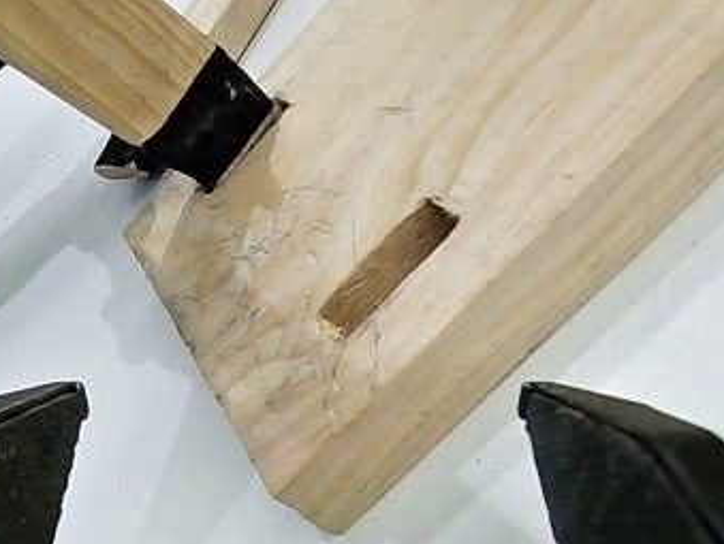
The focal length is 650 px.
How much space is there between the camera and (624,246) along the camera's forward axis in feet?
0.467

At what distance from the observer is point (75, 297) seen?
0.908 feet

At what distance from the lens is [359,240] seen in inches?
6.25

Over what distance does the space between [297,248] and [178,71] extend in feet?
0.224

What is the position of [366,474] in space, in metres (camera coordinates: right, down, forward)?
(0.001, 0.044, 0.136)

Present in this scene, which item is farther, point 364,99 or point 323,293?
point 364,99

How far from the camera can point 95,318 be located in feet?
0.845

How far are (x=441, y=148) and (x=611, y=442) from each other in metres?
0.099

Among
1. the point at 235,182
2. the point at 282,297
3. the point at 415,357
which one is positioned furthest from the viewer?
the point at 235,182

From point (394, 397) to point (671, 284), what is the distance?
6.0cm

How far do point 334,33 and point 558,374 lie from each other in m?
0.136

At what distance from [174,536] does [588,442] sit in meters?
0.129

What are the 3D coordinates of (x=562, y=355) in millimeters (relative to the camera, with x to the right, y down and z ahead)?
(42, 18, 140)

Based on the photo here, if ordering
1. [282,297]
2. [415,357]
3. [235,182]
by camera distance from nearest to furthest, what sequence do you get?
[415,357], [282,297], [235,182]

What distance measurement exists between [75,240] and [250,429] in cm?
20.7

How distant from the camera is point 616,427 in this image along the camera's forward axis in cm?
7.5

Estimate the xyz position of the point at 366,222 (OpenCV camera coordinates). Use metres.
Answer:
(0.001, -0.011, 0.160)

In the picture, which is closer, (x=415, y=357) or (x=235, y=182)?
(x=415, y=357)

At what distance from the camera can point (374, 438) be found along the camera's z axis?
133 mm

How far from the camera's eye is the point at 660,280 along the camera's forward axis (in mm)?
139

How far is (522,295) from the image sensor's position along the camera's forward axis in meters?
0.136

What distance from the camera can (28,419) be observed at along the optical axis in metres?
0.080

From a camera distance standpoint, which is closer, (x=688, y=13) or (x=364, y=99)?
(x=688, y=13)
